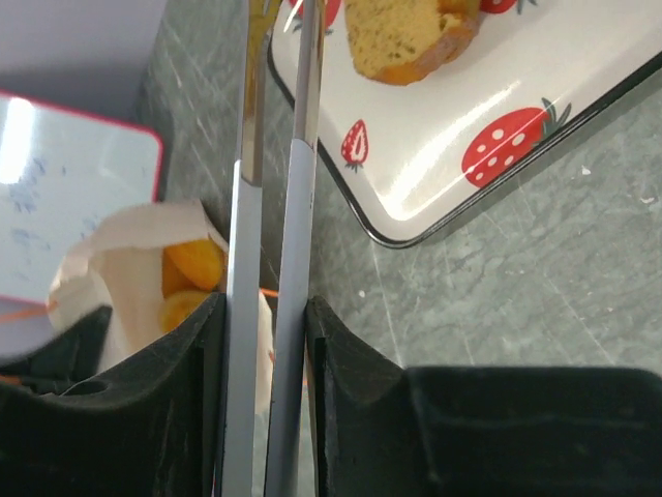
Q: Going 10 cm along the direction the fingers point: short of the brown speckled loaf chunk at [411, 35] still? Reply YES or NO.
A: YES.
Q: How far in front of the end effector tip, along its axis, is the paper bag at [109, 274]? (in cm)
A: I'd say 18.0 cm.
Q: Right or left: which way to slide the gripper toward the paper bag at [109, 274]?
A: Hmm, left.
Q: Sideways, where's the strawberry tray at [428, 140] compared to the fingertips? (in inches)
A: 4.6 in to the right, approximately.
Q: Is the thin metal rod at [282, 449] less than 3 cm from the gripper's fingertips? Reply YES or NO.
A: NO.
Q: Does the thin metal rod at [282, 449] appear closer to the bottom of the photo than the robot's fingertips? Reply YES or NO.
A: YES.
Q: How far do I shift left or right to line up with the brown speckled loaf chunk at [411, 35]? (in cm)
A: It comes to 8.7 cm to the right.
